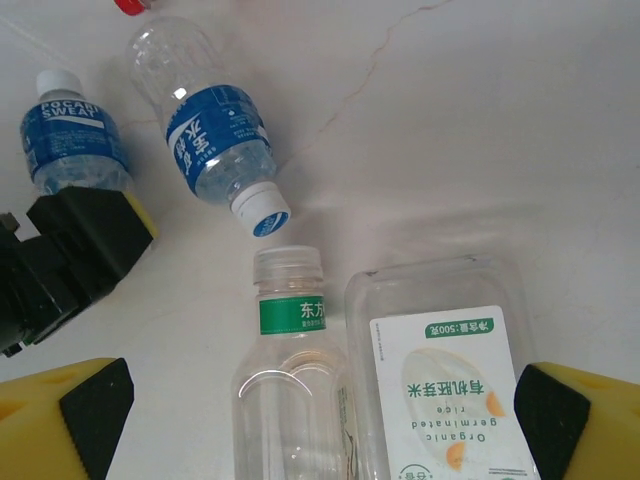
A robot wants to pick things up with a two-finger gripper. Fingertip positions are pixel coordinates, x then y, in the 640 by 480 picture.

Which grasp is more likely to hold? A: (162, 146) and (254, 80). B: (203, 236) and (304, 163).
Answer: A

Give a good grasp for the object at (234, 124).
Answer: [[170, 161], [261, 84]]

